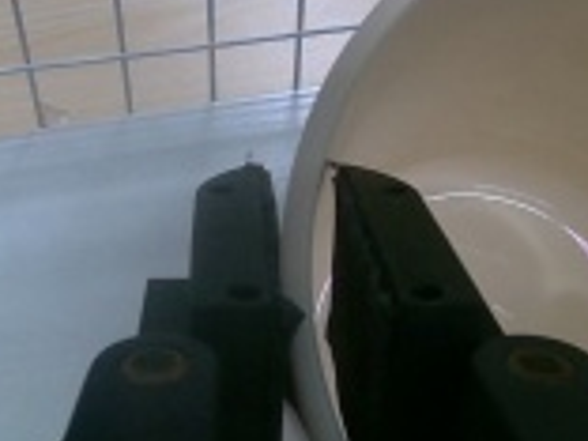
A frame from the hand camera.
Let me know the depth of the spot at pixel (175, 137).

Around 23.0 cm.

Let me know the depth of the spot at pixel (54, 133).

Around 22.9 cm.

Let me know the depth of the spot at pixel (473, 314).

Around 7.9 cm.

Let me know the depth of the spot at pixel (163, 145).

Around 22.8 cm.

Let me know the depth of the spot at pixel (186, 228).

Around 20.8 cm.

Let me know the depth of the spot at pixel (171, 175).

Around 22.0 cm.

